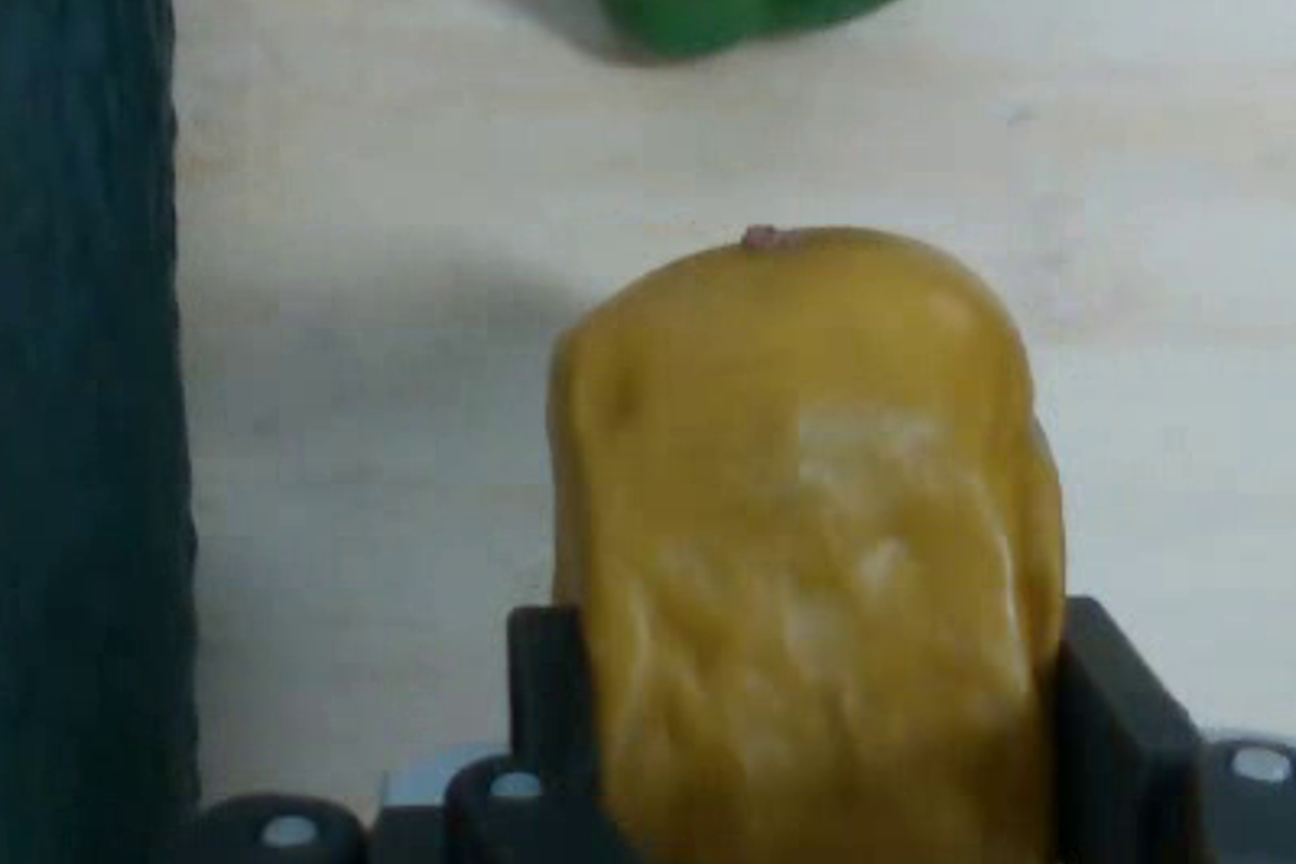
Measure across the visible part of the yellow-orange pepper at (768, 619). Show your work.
Physical size ≈ 4.5 cm
Edges: (584, 621), (1065, 617)
Size in pixels = √((1065 - 584)² + (621 - 617)²) = 481 px
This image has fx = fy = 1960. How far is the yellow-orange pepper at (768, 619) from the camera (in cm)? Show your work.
Depth = focal length · physical size / size in pixels = 1960 · 4.5 / 481 = 18.3 cm
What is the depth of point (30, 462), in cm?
28.2
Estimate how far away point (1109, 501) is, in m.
0.32
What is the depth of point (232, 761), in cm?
29.9
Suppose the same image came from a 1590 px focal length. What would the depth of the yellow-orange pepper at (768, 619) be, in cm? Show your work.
Depth = focal length · physical size / size in pixels = 1590 · 4.5 / 481 = 14.9 cm
